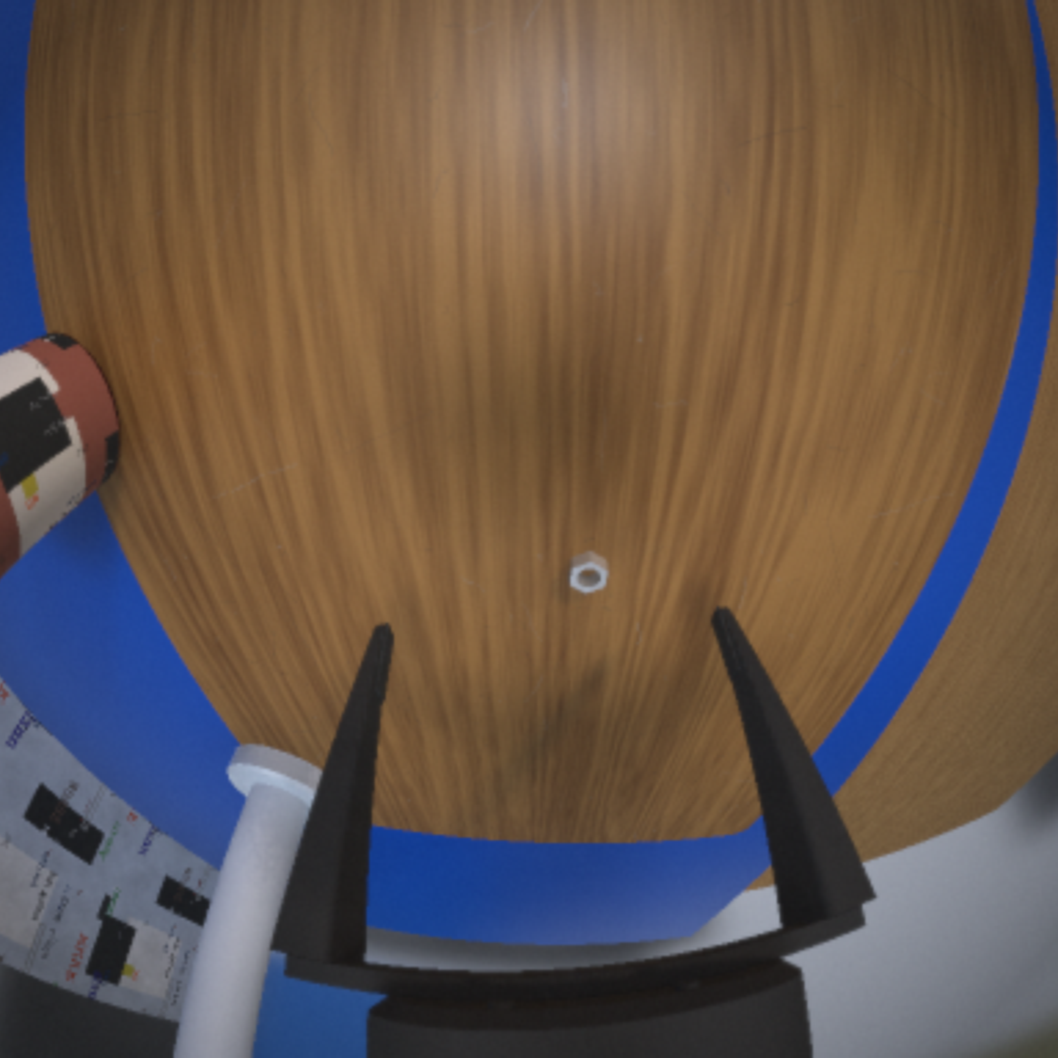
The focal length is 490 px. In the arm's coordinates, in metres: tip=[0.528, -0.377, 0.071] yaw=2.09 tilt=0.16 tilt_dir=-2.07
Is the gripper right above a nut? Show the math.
Nut: pixel (588, 579)
Spot straight below the gripper: (556, 558)
Error right in the picture ≈ 0.012 m
Error up in the picture ≈ -0.008 m
Picture right, in the arm's axes = (cos(yaw), sin(yaw)) = (cos(2.09), sin(2.09)) = (-0.496, 0.868)
Picture up, in the arm's axes = (-sin(yaw), cos(yaw)) = (-0.868, -0.496)
Move = error right × picture right + error up × picture up = 0.012 × (-0.496, 0.868) + (-0.008) × (-0.868, -0.496) = (0.001, 0.014) m
Goal = tip + move = (0.528, -0.377) + (0.001, 0.014) = (0.529, -0.363) m
Distance to move = √(0.001² + 0.014²) = 0.014 m
Lined up (within 0.02 m)? 0.014 < 0.02, so yes
